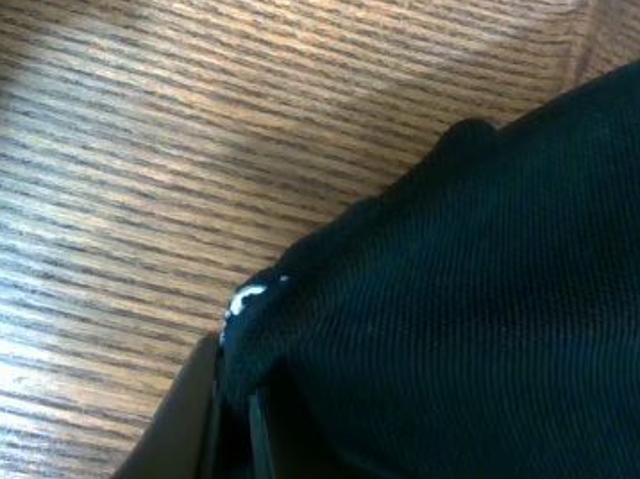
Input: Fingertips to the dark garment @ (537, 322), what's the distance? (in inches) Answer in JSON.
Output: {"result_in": 2.0}
